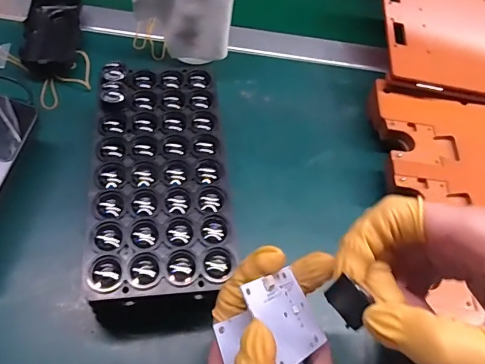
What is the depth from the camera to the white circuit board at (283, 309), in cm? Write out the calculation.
Edges: (258, 278), (300, 363)
Actual span parallel to the image plane ≈ 5.1 cm
Span in the image = √((300 - 258)² + (363 - 278)²) = 95 px
Focal length ≈ 430 px
Distance from the camera = focal length × actual span / span in the image = 430 × 5.1 / 95 = 23.1 cm
